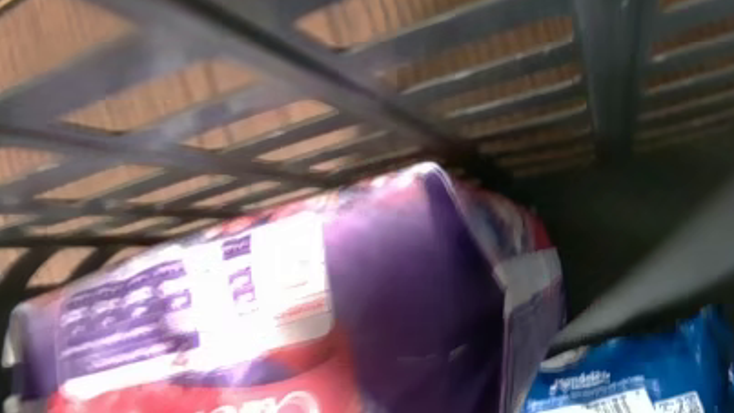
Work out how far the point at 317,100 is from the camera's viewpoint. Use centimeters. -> About 9.2 cm from the camera.
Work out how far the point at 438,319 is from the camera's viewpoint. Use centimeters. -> About 10.4 cm from the camera.
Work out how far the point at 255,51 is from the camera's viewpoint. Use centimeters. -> About 7.0 cm from the camera.
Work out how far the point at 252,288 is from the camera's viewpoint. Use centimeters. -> About 11.4 cm from the camera.
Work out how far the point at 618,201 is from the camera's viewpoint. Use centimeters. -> About 20.8 cm from the camera.
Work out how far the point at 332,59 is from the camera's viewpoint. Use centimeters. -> About 7.7 cm from the camera.
